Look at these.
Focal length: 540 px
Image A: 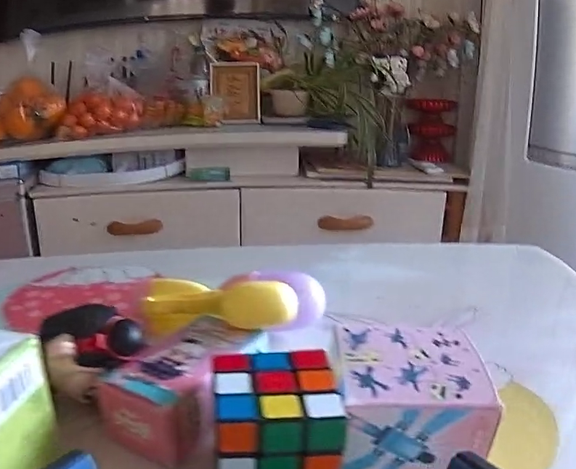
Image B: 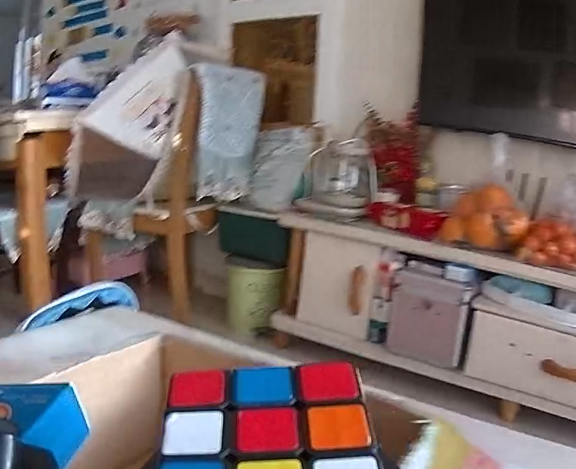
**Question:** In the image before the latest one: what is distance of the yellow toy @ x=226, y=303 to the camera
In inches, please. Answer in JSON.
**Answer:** {"estimate_in": 10.8}

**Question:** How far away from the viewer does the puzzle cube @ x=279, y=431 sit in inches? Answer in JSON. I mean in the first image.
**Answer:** {"estimate_in": 7.3}

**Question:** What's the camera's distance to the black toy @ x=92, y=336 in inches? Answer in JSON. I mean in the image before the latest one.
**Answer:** {"estimate_in": 9.4}

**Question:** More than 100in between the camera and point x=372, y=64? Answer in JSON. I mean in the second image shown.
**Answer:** {"estimate": false}

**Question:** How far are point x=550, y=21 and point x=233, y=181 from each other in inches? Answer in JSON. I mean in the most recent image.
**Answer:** {"estimate_in": 42.4}

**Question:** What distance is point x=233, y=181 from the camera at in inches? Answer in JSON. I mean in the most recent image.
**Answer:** {"estimate_in": 67.2}

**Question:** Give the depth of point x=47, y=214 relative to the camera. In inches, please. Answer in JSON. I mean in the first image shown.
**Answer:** {"estimate_in": 48.4}

